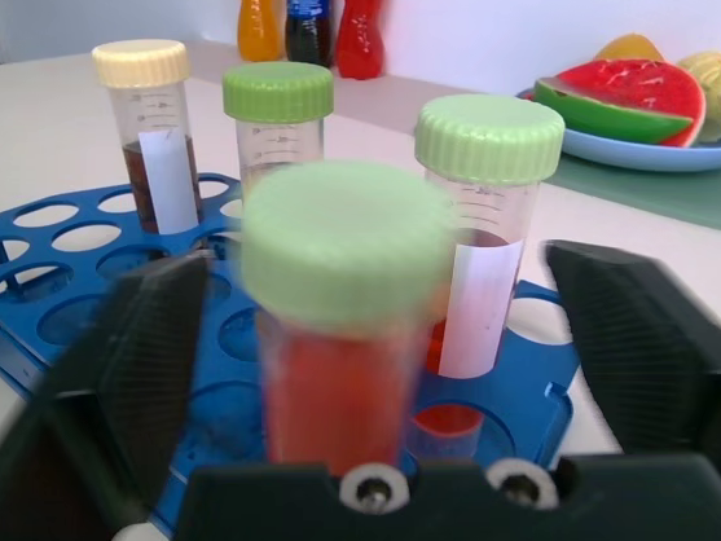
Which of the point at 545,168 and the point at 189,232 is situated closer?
the point at 545,168

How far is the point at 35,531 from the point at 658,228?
0.37 metres

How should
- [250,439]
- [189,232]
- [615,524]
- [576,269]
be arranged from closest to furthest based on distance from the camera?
[615,524], [576,269], [250,439], [189,232]

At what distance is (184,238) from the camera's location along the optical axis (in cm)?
22.1

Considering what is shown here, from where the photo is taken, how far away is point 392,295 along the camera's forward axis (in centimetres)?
6.9

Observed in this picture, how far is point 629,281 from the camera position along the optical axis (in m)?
0.08

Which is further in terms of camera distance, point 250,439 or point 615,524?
point 250,439

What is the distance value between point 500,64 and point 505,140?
56.7cm

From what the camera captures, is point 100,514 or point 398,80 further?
point 398,80

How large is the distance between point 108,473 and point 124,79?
0.16 meters

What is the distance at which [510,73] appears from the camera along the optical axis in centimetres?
61.4

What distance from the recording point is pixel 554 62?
580 millimetres

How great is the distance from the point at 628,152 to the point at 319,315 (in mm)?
396

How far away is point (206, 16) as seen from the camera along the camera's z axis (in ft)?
2.88

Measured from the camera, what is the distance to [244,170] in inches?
6.70

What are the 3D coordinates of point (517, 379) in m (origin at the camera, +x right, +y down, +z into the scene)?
(0.046, 0.032, 0.155)

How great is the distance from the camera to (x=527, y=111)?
124mm

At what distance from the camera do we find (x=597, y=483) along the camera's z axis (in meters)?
0.05

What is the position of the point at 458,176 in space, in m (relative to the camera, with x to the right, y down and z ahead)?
(0.022, -0.021, 0.117)

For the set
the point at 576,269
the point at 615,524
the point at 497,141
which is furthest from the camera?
the point at 497,141

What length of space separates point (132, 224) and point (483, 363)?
16.7 centimetres

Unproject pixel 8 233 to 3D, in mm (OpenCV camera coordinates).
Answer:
(-154, -16, 216)

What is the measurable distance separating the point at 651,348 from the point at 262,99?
120 millimetres
